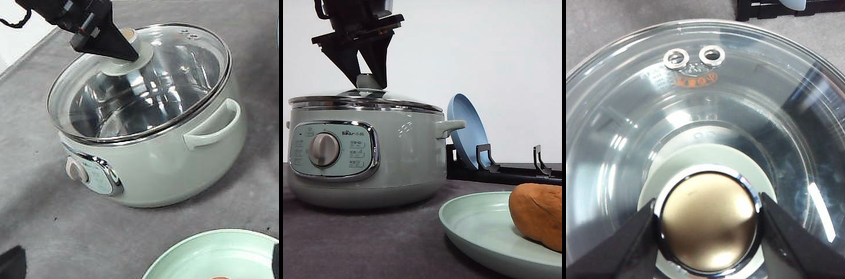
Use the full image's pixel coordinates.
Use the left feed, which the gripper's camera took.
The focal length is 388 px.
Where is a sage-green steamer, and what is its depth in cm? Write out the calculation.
Pixel: (159, 157)
Endpoints: (127, 28), (166, 205)
Size in pixels = sqrt((166 - 127)**2 + (205 - 28)**2) = 181 px
True size ~ 22.1 cm
Depth = focal length * true size / size in pixels = 388 * 22.1 / 181 = 47.4 cm
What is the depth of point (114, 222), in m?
0.531
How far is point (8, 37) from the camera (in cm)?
150.4
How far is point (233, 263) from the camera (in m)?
0.428
